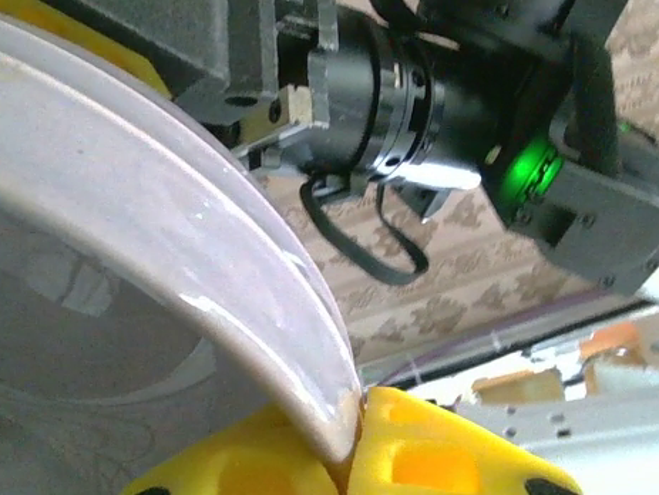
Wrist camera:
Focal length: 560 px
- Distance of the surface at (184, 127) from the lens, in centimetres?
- Approximately 6.6cm
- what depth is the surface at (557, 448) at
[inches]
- Approximately 12.3in
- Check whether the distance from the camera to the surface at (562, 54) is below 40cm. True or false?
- True
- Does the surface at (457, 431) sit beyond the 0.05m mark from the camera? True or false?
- True
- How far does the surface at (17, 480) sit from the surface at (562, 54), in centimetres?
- Approximately 20.5cm
